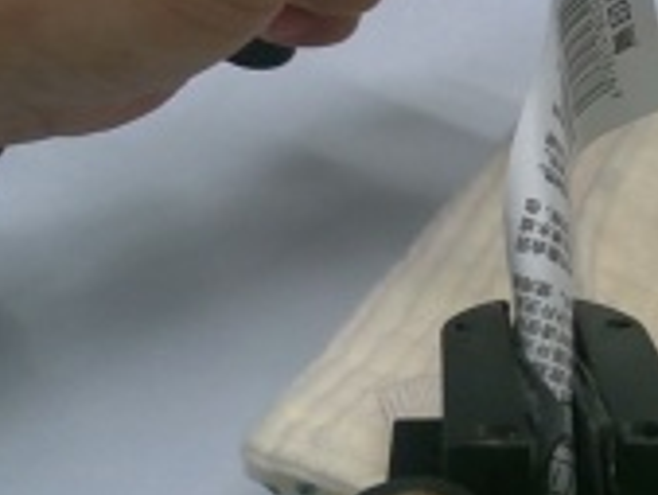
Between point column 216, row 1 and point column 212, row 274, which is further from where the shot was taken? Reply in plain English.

Point column 212, row 274, I'd say.

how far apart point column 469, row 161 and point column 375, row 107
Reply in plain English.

Looks like 0.044 m.

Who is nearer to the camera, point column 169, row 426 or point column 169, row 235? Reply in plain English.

Point column 169, row 426 is closer to the camera.

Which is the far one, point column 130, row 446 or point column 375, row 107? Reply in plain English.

It's point column 375, row 107.

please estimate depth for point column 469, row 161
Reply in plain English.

Close to 0.234 m.

